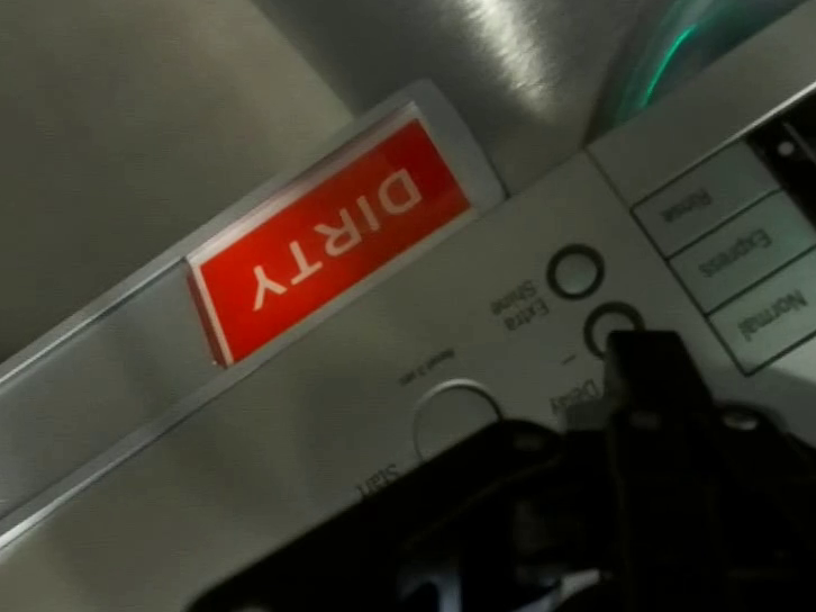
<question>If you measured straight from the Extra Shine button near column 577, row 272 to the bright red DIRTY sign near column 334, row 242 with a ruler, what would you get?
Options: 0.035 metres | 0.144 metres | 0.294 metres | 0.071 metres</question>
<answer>0.071 metres</answer>
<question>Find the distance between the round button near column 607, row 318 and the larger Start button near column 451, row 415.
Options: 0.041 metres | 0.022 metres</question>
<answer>0.041 metres</answer>
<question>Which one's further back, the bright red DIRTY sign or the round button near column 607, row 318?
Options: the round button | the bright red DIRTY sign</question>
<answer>the bright red DIRTY sign</answer>
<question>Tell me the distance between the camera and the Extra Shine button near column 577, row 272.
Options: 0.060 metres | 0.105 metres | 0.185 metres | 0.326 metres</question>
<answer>0.185 metres</answer>
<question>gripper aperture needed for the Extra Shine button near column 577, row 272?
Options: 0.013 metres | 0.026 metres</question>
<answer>0.013 metres</answer>
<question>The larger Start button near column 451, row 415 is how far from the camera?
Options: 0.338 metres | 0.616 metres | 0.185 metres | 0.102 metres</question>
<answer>0.185 metres</answer>
